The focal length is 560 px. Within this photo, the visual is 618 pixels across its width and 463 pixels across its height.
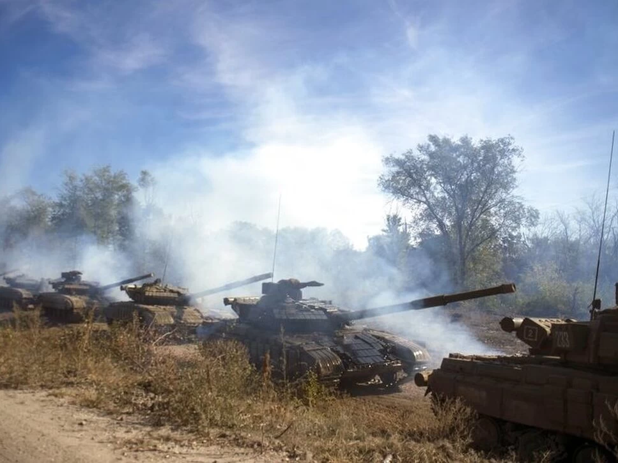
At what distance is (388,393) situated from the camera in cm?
1318

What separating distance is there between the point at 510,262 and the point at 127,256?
23.3m

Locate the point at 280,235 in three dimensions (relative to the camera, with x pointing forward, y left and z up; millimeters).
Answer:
(42202, 2197, -343)

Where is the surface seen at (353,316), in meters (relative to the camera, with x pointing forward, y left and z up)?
(14.16, -1.10, -2.14)

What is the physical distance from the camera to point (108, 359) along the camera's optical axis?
9.28 metres

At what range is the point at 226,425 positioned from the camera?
21.6ft

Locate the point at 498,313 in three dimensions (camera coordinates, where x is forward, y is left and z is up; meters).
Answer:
(23.95, -7.86, -3.44)

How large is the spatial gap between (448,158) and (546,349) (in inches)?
796

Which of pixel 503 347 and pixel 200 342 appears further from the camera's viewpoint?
pixel 503 347

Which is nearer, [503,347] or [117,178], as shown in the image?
[503,347]

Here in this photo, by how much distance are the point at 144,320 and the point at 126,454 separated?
488 inches

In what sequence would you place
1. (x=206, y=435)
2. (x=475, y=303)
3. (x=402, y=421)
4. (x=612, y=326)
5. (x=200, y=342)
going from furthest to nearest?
(x=475, y=303) → (x=200, y=342) → (x=402, y=421) → (x=612, y=326) → (x=206, y=435)

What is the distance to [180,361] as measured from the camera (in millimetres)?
9427

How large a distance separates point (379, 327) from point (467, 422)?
13375mm

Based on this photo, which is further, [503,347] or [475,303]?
[475,303]

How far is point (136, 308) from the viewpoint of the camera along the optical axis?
17962 millimetres

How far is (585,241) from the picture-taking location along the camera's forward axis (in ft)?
102

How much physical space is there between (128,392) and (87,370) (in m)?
1.42

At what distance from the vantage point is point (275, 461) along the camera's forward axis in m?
5.55

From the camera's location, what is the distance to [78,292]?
24632 mm

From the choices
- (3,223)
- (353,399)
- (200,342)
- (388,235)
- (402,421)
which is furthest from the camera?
(3,223)

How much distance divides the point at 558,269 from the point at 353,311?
18377mm

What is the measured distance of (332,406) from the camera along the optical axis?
924 cm
